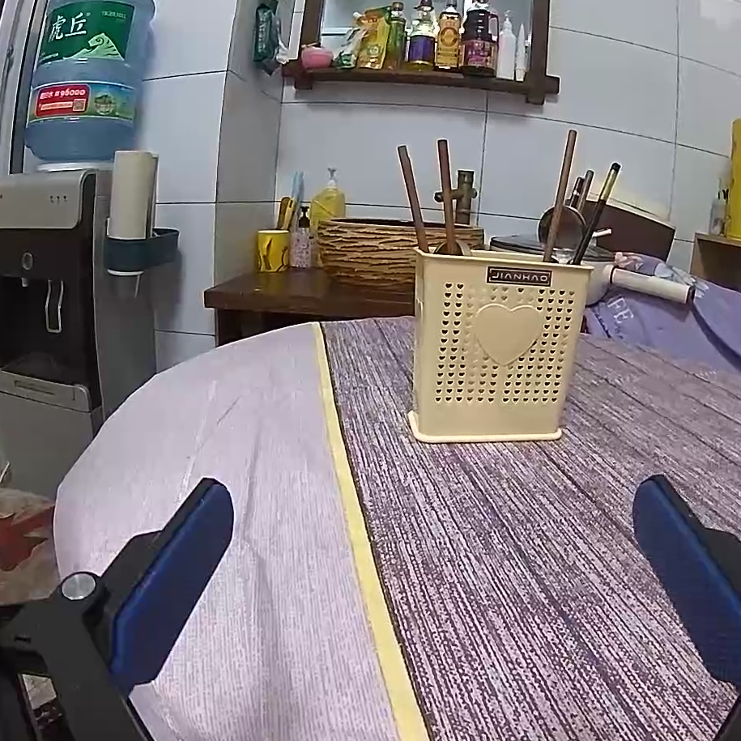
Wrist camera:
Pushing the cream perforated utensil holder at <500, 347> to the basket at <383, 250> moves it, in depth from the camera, farther
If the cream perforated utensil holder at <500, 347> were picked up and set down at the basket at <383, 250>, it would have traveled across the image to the left.
